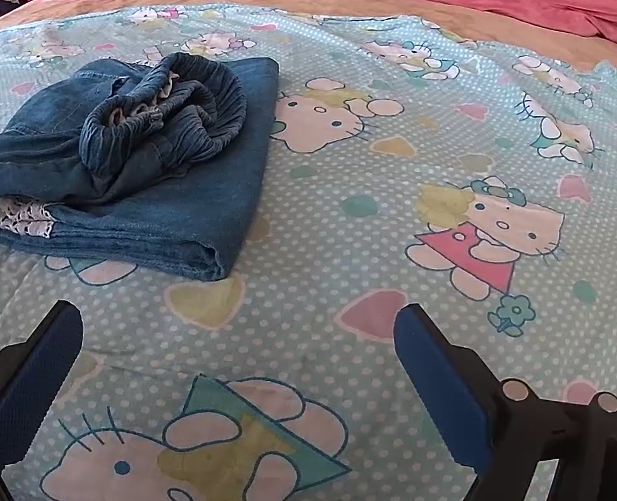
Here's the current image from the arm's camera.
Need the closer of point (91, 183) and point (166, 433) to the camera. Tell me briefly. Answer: Point (166, 433).
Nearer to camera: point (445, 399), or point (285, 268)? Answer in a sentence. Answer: I'd say point (445, 399).
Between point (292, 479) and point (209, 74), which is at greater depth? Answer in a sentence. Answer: The farther one is point (209, 74).
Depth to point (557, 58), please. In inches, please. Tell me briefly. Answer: 19.2 in from the camera.
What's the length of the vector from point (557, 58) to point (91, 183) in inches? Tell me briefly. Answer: roughly 26.7 in
